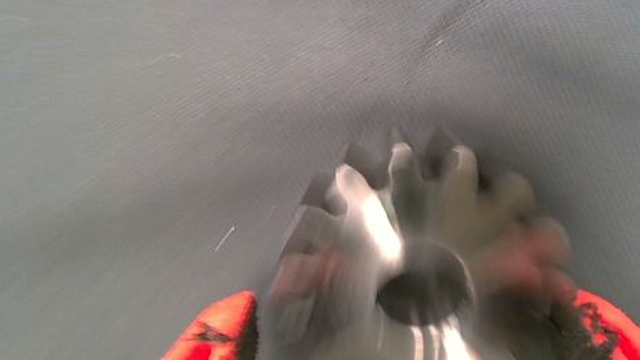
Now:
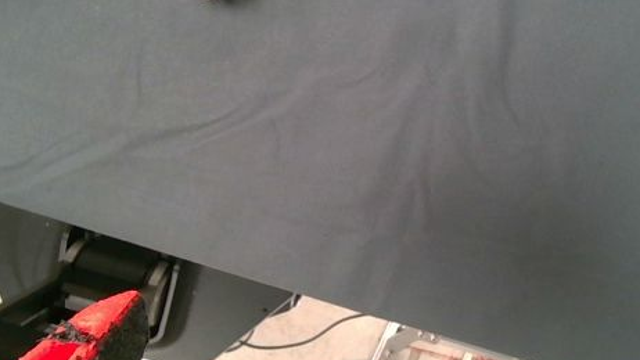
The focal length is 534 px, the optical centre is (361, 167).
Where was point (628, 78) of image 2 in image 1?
out of view
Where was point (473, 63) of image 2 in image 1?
out of view
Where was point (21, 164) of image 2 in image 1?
out of view
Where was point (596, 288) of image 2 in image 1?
out of view
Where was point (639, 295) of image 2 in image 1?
out of view
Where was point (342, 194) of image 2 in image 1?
out of view
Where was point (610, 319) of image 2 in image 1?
out of view
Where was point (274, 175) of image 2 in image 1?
out of view
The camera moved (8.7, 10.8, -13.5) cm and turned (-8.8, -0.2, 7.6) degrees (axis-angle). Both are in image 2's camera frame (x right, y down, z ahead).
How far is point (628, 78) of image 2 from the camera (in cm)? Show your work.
Same point in image 1: out of view, so can't triangulate
Depth ≈ 29.9 cm
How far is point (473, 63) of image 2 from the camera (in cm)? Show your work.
Same point in image 1: out of view, so can't triangulate
Depth ≈ 29.2 cm
